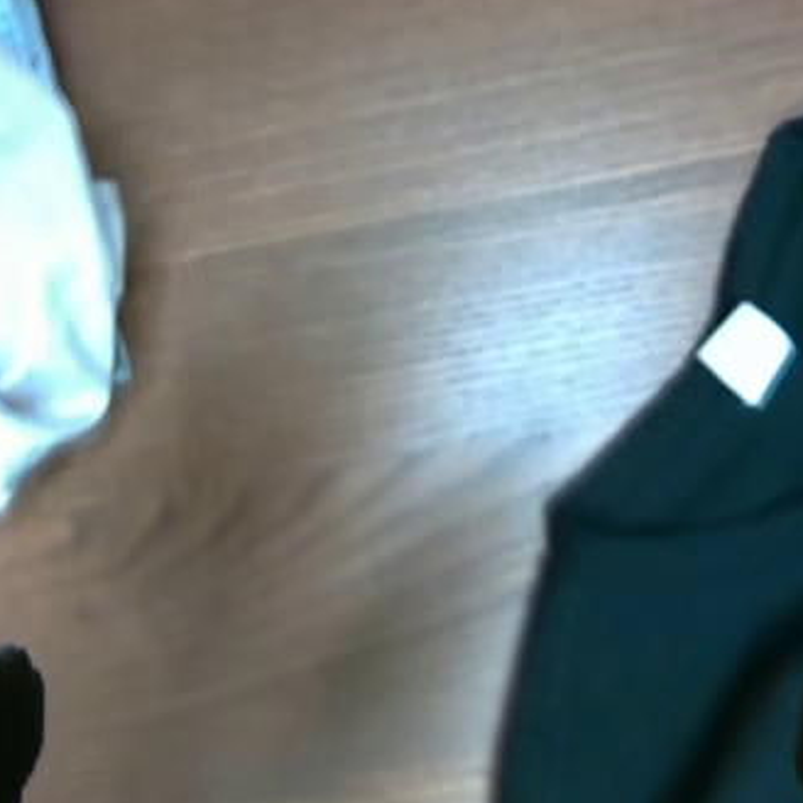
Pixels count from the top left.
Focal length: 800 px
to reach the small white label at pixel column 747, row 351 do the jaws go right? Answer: Yes
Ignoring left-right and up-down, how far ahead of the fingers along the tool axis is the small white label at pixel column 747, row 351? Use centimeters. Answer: 21.7 cm
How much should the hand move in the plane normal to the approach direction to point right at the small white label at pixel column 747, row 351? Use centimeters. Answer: Right 12.5 cm, down 4.2 cm
